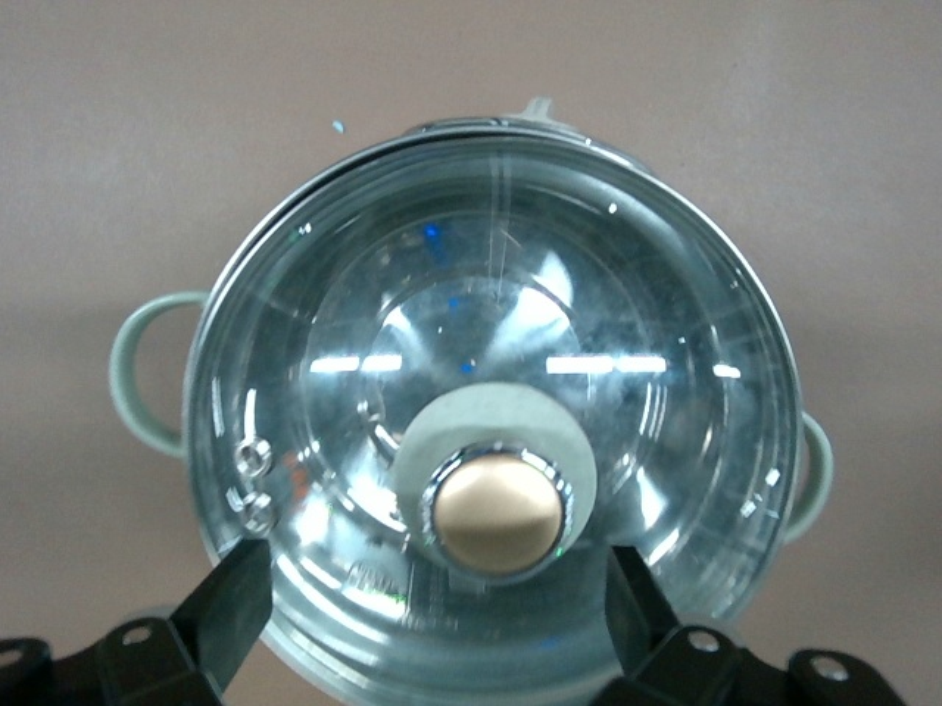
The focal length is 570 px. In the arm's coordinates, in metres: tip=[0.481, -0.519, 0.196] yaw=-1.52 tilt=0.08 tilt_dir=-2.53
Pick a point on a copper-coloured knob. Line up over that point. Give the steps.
Copper-coloured knob: at (498, 508)
Spot straight below the gripper: (440, 557)
Offset right in the picture: about 0.018 m
Offset up in the picture: about 0.015 m
Picture right, in the arm's axes = (cos(yaw), sin(yaw)) = (cos(-1.52), sin(-1.52)) = (0.051, -0.999)
Picture up, in the arm's axes = (-sin(yaw), cos(yaw)) = (0.999, 0.051)
Move = offset right * picture right + offset up * picture up = 0.018 * (0.051, -0.999) + 0.015 * (0.999, 0.051) = (0.016, -0.017) m
New position = tip + move = (0.481, -0.519) + (0.016, -0.017) = (0.497, -0.536) m
Length of the move = sqrt(0.016^2 + (-0.017)^2) = 0.023 m
Lined up already (within 0.02 m)? 0.023 >= 0.02, so no
